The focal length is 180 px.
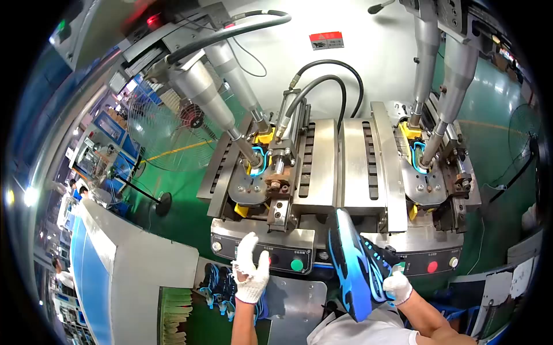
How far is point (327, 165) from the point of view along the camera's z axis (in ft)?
1.811

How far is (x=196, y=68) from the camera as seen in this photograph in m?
0.285

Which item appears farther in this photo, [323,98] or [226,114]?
[323,98]

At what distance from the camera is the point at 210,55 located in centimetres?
37.9

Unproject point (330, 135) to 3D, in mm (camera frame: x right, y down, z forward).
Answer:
(180, -162, 607)

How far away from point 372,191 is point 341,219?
0.242 metres

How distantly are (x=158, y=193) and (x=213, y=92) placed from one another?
8.724ft

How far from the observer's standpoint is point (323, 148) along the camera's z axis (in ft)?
1.924

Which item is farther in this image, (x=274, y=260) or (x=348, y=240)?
(x=274, y=260)

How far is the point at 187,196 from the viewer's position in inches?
86.53

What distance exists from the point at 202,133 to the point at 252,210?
622 mm

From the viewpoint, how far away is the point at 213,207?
22.76 inches

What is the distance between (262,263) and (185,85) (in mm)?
448

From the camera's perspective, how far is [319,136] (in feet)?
2.023

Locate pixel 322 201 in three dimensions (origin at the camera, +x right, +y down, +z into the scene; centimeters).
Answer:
(12.4, 6.1, 50.4)

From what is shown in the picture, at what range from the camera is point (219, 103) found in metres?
0.386

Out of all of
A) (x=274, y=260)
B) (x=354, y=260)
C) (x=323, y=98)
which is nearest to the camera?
(x=354, y=260)

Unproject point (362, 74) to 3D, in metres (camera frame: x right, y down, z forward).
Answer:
(0.348, -0.450, 0.593)

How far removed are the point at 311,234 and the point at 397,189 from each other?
11.91 inches

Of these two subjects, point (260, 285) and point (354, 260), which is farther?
point (260, 285)

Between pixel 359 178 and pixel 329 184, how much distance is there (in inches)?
3.73

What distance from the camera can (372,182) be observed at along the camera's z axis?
477mm

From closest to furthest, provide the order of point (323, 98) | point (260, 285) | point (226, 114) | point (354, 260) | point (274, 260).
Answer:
point (354, 260) → point (260, 285) → point (226, 114) → point (274, 260) → point (323, 98)
